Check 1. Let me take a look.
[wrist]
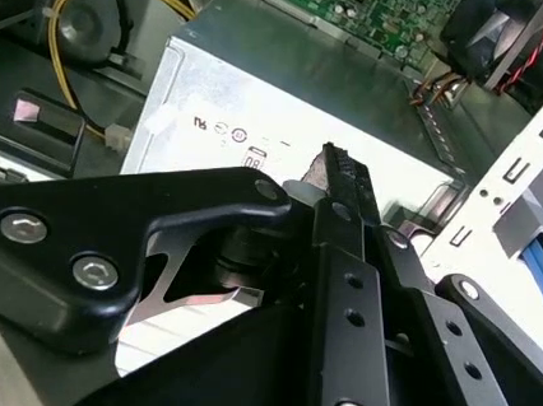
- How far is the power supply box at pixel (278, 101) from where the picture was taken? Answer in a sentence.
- It's about 8.2 in away.
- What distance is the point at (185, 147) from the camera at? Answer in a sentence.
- That's 8.8 in.
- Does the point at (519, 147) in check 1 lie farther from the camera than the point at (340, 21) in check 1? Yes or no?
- no
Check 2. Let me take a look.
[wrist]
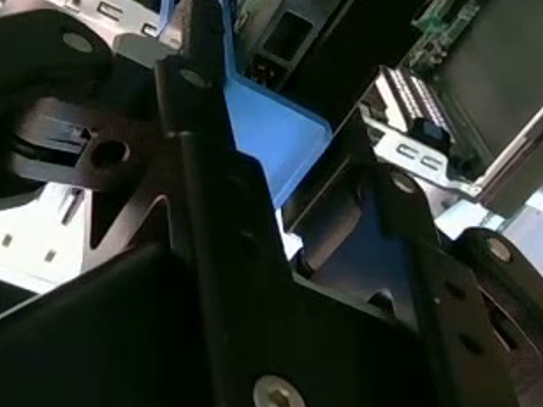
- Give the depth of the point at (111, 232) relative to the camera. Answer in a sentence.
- The depth is 4.1 in.
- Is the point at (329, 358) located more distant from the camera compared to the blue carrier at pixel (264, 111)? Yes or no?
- no
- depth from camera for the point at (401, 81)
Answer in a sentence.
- The point at (401, 81) sits about 18.5 in away.
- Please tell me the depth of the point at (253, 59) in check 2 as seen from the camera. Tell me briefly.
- 5.4 in.
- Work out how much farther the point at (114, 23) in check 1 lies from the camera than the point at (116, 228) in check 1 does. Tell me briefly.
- Roughly 10.3 in farther from the camera.
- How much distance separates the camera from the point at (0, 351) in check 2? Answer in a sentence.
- It's 2.5 in away.
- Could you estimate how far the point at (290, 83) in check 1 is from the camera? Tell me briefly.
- Around 8.6 in.
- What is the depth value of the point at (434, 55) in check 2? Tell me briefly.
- 19.6 in, roughly.
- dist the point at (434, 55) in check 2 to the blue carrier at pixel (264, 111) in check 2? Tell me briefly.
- Around 15.8 in, point to point.
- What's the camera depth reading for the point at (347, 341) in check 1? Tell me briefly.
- Looks like 3.0 in.
